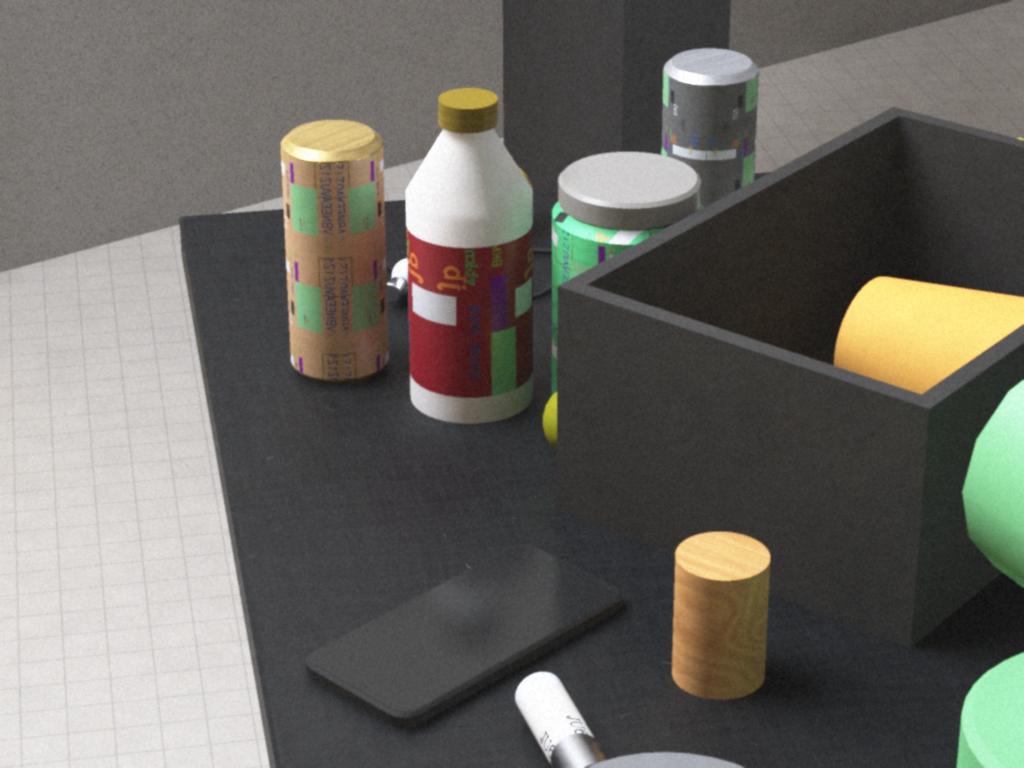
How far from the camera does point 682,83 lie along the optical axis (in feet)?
4.617

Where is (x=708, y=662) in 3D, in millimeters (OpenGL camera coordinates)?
(84, -119, -1090)

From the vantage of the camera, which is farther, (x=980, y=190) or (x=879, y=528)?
(x=980, y=190)

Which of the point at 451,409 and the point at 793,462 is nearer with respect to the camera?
the point at 793,462

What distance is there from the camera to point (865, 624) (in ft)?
3.756

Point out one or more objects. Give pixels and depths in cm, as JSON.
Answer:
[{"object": "cylinder", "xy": [720, 615], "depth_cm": 107.8}]

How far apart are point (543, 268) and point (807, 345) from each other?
0.192 metres

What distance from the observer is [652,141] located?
102.47 inches

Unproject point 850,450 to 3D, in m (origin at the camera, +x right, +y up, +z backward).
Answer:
(0.148, -0.029, -1.114)

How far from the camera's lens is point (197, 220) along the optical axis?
156.5 centimetres

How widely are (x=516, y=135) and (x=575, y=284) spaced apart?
203.3cm

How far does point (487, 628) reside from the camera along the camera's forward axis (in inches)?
44.62

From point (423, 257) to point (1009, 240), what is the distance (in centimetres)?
32.3

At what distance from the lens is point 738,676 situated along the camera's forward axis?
1.093m

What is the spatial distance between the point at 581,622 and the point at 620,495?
3.67 inches

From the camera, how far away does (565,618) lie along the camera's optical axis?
114.1 centimetres

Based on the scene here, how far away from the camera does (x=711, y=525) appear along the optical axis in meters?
1.183

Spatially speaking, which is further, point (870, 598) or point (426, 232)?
point (426, 232)
